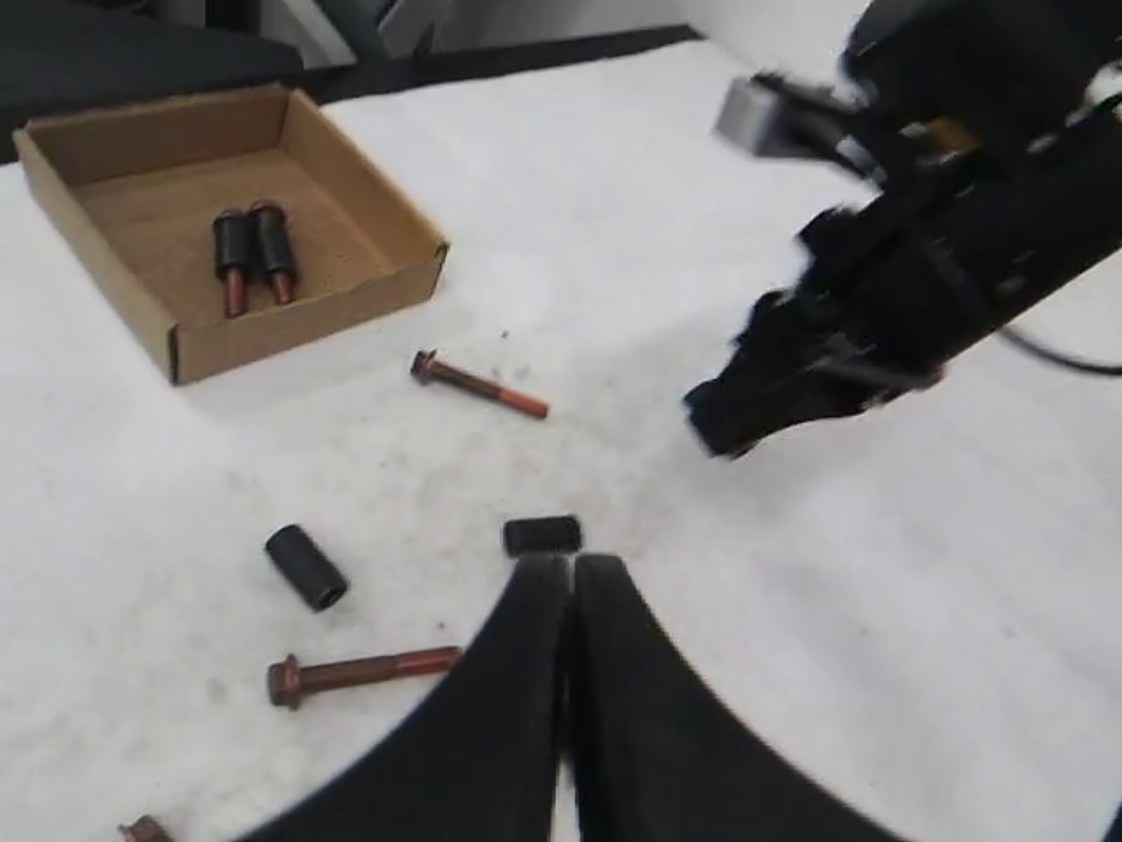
Is the box @ (134, 183)'s width bigger than 100 millimeters?
=> yes
The copper-coloured hex-head metal bolt @ (426, 369) to the box @ (134, 183), how far? Use mm.
=> 199 millimeters
